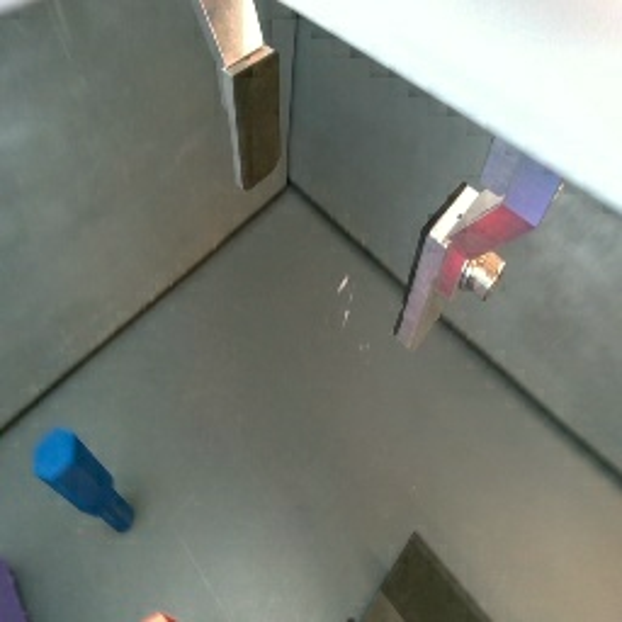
Q: Not the pixel distance, the real one: how far is point (x=416, y=207) from point (x=574, y=409)? [inches] Tell me briefly.
A: I'd say 7.2 in.
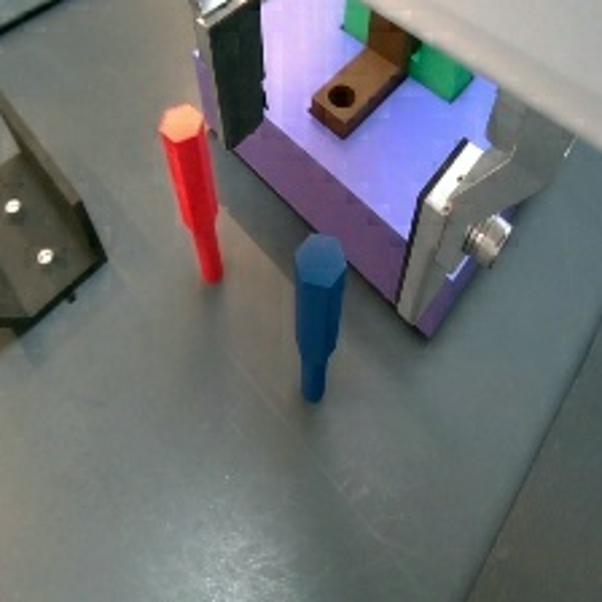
Q: Not the pixel distance, the real one: how far is point (x=283, y=114) from point (x=452, y=326)? [inches] Tell me briefly.
A: I'd say 6.2 in.
